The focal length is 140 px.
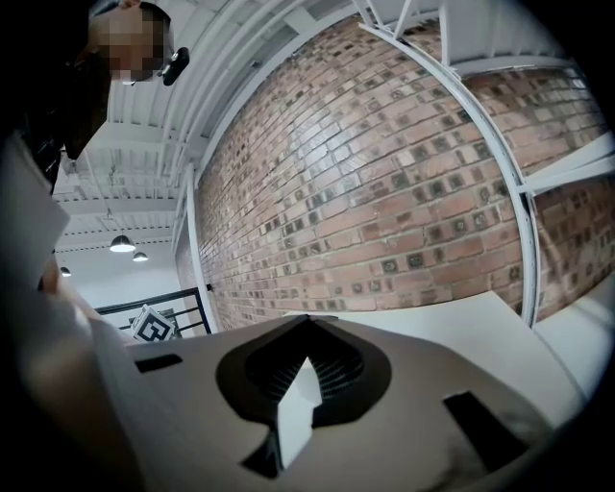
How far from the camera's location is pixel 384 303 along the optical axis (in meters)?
0.44

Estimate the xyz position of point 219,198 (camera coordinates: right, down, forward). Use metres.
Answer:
(-0.812, -0.407, 1.176)

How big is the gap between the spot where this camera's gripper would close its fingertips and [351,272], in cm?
43.3

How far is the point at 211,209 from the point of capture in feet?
4.33

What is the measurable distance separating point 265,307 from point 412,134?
3.583 feet

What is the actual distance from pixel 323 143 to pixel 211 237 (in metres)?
1.41

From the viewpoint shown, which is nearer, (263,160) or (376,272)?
(376,272)

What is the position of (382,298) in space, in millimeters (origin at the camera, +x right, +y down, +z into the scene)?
(251, 187, 440)

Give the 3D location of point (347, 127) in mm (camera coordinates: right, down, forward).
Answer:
(149, -441, 457)

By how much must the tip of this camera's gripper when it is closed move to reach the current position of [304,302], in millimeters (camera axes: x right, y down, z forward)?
(-13, 226, 545)

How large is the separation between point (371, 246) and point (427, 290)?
0.740 feet

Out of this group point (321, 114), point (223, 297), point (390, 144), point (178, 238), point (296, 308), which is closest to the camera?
point (390, 144)

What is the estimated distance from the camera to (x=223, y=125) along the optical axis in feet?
3.62

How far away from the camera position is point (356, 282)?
19.44 inches

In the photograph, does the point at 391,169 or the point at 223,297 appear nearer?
the point at 391,169

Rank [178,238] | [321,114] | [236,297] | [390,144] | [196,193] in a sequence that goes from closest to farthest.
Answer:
[390,144], [321,114], [236,297], [196,193], [178,238]

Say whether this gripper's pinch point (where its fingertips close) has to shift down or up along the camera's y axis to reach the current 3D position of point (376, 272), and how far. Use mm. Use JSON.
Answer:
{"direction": "down", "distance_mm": 45}

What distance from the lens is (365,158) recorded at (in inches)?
17.12

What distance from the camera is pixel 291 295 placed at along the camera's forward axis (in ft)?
2.29

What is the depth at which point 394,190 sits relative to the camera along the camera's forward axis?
395mm

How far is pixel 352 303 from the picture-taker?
1.671ft

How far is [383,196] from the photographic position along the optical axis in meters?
0.42

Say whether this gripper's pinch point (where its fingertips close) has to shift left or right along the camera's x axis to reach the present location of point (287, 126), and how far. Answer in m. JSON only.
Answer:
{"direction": "left", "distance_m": 0.100}

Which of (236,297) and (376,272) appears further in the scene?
(236,297)

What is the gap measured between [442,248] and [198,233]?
236.3 cm

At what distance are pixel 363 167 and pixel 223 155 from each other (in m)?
1.31

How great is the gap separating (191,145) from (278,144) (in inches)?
72.17
